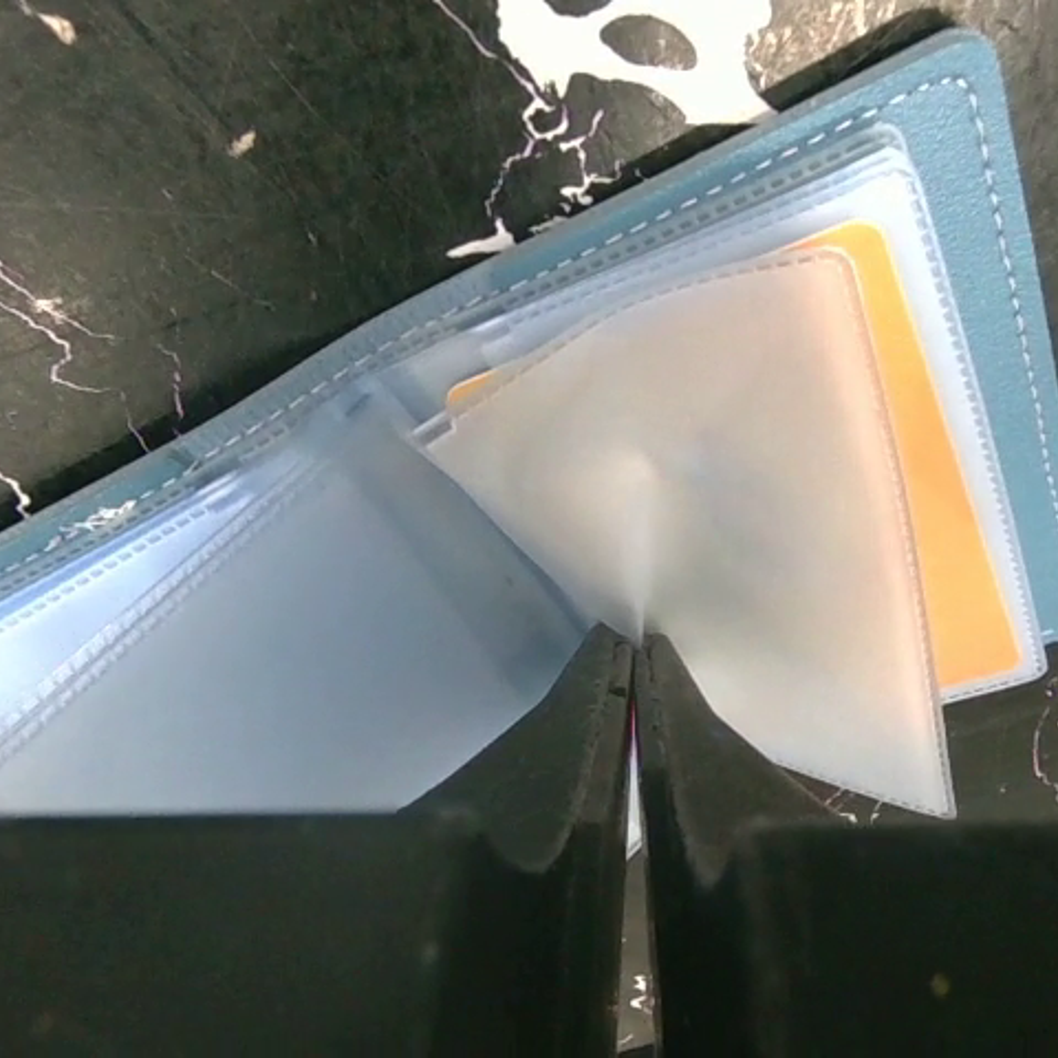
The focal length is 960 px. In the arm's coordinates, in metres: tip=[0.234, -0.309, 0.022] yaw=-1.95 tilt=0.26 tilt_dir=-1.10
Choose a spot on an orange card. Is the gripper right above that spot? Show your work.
Orange card: pixel (931, 444)
Spot straight below the gripper: (624, 634)
Gap right in the image ≈ 0.040 m
Gap up in the image ≈ 0.038 m
Image right, in the arm's axes = (cos(yaw), sin(yaw)) = (cos(-1.95), sin(-1.95)) = (-0.370, -0.929)
Image up, in the arm's axes = (-sin(yaw), cos(yaw)) = (0.929, -0.370)
Move = gap right · image right + gap up · image up = 0.040 · (-0.370, -0.929) + 0.038 · (0.929, -0.370) = (0.021, -0.051) m
Goal = tip + move = (0.234, -0.309) + (0.021, -0.051) = (0.255, -0.360) m
Length of the move = √(0.021² + (-0.051)²) = 0.055 m
Lined up (within 0.02 m)? 0.055 ≥ 0.02, so no
